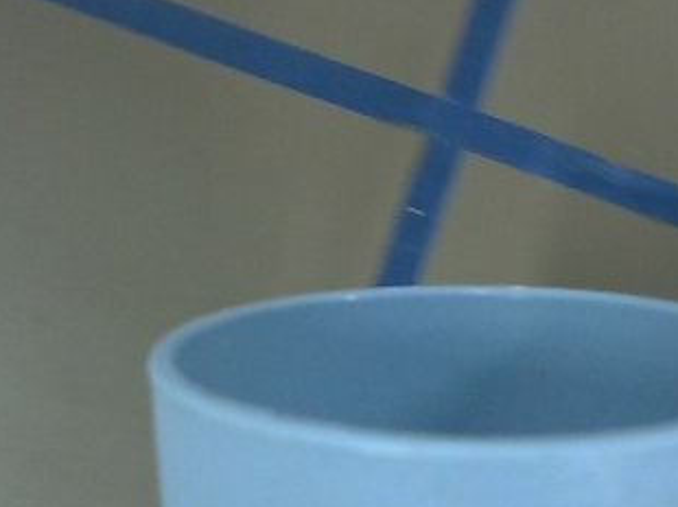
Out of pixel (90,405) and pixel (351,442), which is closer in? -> pixel (351,442)
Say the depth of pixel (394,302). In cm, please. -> 17.6 cm
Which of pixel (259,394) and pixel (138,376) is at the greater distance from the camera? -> pixel (138,376)
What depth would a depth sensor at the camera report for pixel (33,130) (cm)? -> 24.3 cm
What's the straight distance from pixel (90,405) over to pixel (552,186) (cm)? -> 12.1 cm
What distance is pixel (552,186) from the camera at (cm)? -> 24.2 cm
